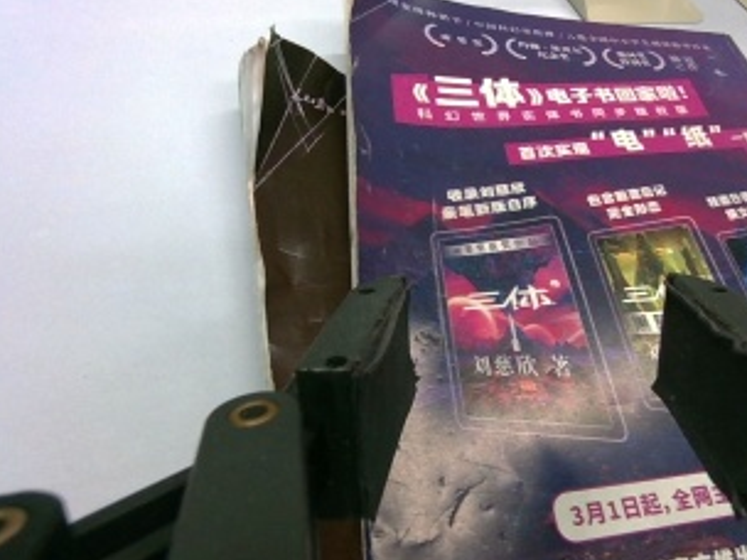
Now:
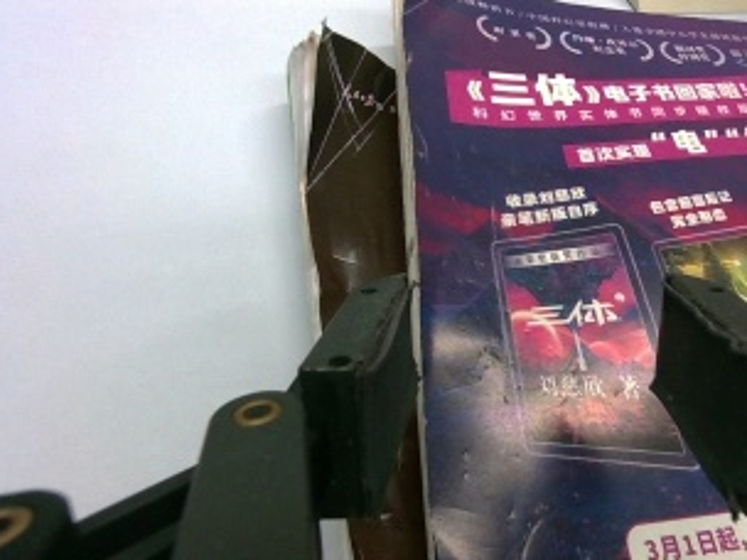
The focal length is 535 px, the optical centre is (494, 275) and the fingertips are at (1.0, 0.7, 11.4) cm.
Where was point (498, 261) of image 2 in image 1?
[437, 251]
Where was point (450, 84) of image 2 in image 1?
[396, 87]
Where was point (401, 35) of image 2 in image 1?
[349, 41]
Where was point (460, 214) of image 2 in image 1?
[401, 208]
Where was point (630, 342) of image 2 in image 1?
[564, 324]
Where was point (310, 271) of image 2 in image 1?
[257, 264]
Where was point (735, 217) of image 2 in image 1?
[669, 209]
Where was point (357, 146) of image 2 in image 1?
[307, 146]
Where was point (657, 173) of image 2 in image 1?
[595, 169]
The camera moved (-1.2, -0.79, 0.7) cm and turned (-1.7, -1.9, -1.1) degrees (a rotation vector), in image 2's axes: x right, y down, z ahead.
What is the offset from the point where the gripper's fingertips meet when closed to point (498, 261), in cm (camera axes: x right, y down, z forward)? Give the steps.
Match in image 1: (437, 251)
Lens distortion: small
With the camera's turn undone = (437, 251) rotated by (1.7, 1.9, 1.1) degrees = (455, 234)
Shift in x = 455 - 498 = -43 px
Pixels from centre = 455 - 494 = -39 px
Depth = (focal length * move right - pixels from centre * move ahead) / shift = (535 * (-1.2) - (-39) * 0.7) / (-43) = (-642 - (-27.3)) / (-43) = -614.7 / (-43) = 14.3 cm
Right of the camera = (x - centre x) * depth / focal length = (498 - 494) * 14.3 / 535 = 0.1 cm
Down from the camera = (y - centre y) * depth / focal length = (261 - 275) * 14.3 / 535 = -0.4 cm
From the fingertips = (right, down, depth) - fingertips = (0.1, -0.4, 14.3) - (1.0, 0.7, 11.4) = (-0.9, -1.1, 2.9) cm
If I closed now, would that point be between the fingertips? no
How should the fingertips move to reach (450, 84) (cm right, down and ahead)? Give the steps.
Match in image 1: (396, 87)
Lens distortion: small
With the camera's turn undone = (396, 87) rotated by (1.7, 1.9, 1.1) degrees = (417, 68)
Shift in x = 417 - 450 = -33 px
Pixels from centre = 417 - 494 = -77 px
Depth = (focal length * move right - pixels from centre * move ahead) / shift = (535 * (-1.2) - (-77) * 0.7) / (-33) = (-642 - (-53.9)) / (-33) = -588.1 / (-33) = 17.8 cm
Right of the camera = (x - centre x) * depth / focal length = (450 - 494) * 17.8 / 535 = -1.5 cm
Down from the camera = (y - centre y) * depth / focal length = (84 - 275) * 17.8 / 535 = -6.4 cm
From the fingertips = (right, down, depth) - fingertips = (-1.5, -6.4, 17.8) - (1.0, 0.7, 11.4) = (-2.5, -7.1, 6.4) cm
If I closed now, would that point be between the fingertips? no
